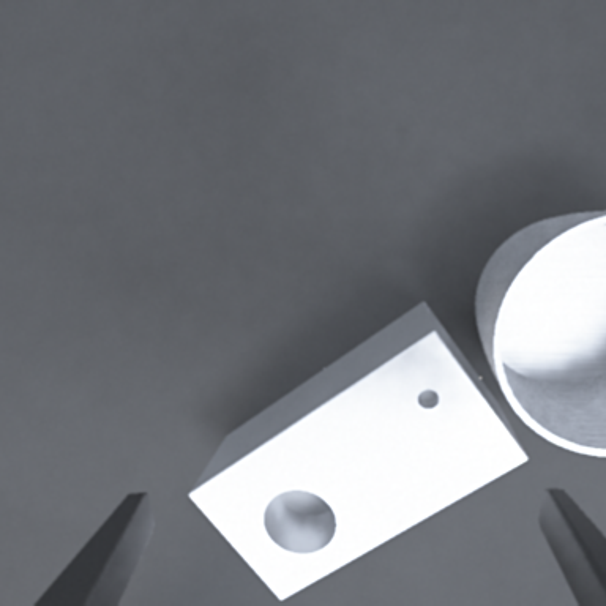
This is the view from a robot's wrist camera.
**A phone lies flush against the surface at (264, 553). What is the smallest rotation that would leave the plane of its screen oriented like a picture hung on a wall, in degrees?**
90 deg.

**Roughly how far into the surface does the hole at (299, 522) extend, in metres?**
0.020 m.

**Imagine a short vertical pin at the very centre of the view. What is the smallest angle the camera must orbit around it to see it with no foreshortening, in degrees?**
73 deg.

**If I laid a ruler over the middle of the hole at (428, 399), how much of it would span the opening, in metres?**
0.007 m.

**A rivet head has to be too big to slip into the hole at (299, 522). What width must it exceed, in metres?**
0.026 m.

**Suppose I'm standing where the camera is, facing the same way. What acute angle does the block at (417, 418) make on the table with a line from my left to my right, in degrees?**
38 deg.

